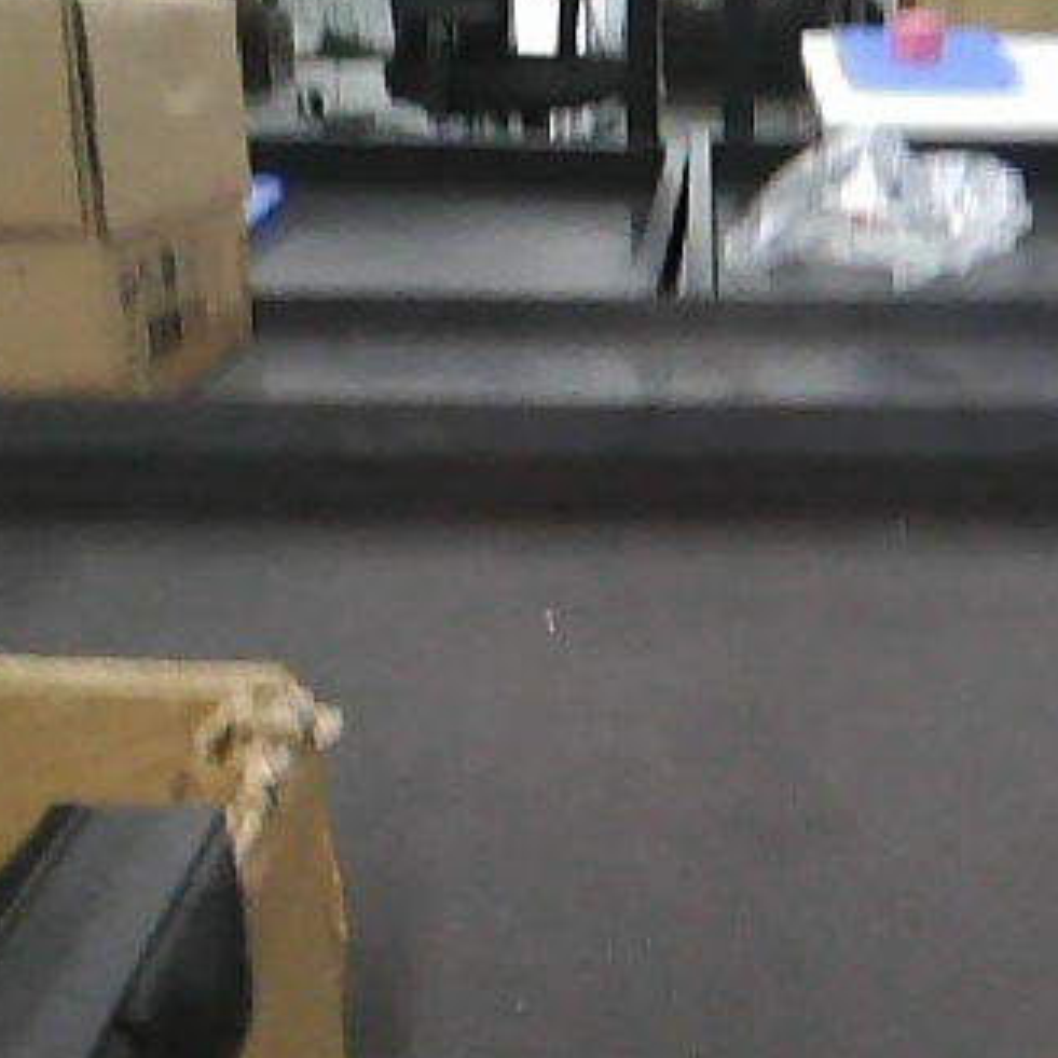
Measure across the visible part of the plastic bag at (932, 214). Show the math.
Real size: about 27.9 cm
Edge pixels: (762, 197), (1030, 224)
Size in the image = sqrt((1030 - 762)^2 + (224 - 197)^2) = 269 px
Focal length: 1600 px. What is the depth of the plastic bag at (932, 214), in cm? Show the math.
Depth = focal length * real size / size in the image = 1600 * 27.9 / 269 = 165.9 cm
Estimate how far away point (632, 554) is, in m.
0.896
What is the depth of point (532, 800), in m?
0.695
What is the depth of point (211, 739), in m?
0.413
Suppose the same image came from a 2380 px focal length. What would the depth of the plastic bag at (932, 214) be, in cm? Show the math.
Depth = focal length * real size / size in the image = 2380 * 27.9 / 269 = 246.8 cm
